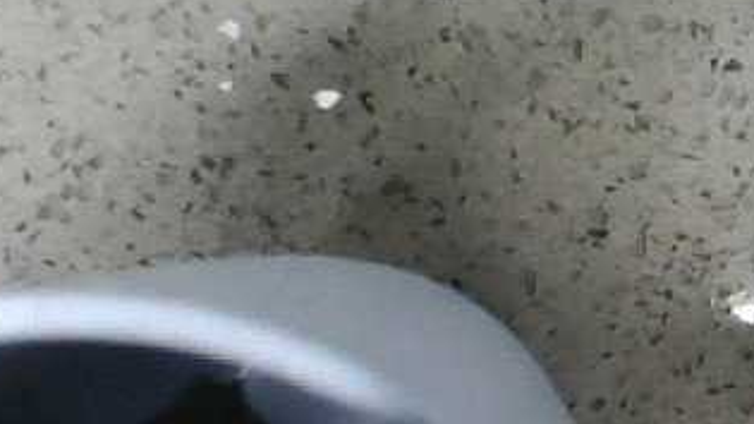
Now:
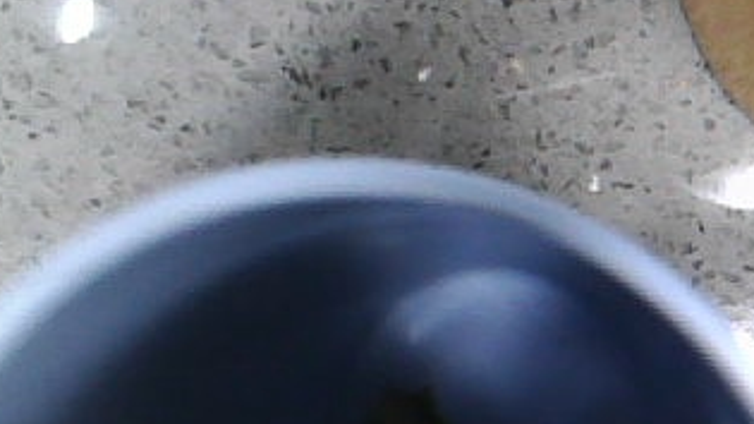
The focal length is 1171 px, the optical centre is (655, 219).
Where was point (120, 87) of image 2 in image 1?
out of view
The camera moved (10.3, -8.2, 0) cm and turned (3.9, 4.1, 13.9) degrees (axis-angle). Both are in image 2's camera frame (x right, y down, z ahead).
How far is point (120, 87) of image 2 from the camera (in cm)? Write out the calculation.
Same point in image 1: out of view, so can't triangulate
Estimated depth ≈ 19.3 cm
